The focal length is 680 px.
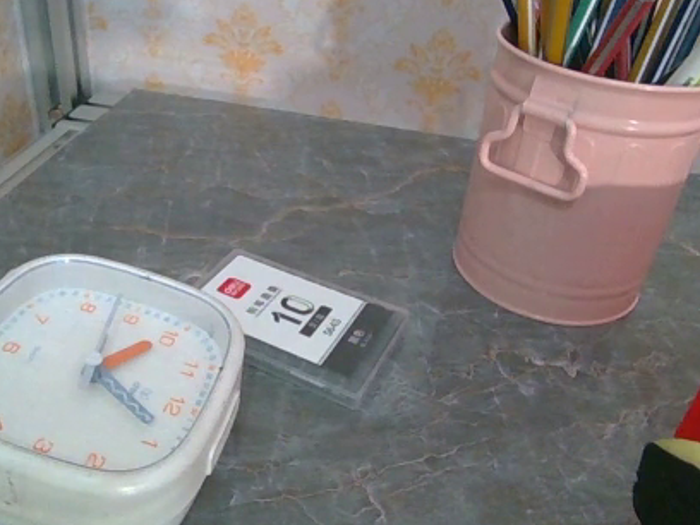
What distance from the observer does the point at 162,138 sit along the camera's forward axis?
0.430m

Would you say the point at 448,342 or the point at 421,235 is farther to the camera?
the point at 421,235

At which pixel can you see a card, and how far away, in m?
(302, 326), 0.279 m

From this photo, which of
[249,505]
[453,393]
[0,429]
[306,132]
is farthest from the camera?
[306,132]

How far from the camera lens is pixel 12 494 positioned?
7.28 inches

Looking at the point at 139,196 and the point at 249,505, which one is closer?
the point at 249,505

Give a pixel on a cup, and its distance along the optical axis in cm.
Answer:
[591,211], 28.2 cm

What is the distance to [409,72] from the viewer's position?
0.483 meters

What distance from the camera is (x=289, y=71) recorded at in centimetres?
49.5

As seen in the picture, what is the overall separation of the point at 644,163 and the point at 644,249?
1.96 inches

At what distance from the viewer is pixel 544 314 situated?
0.315 meters

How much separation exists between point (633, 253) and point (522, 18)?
112 millimetres

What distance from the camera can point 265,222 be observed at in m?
0.360

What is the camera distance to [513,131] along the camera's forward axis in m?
0.277

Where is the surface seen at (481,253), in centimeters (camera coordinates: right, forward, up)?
(6.0, 32.1, 0.5)

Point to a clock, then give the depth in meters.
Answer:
[76,392], 0.207 meters

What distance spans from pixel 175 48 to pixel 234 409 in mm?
356

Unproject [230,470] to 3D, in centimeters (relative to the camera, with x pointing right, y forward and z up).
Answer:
(-4.1, 23.1, -7.1)

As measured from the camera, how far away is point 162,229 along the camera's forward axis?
34.5 centimetres

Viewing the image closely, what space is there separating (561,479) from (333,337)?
0.097 m
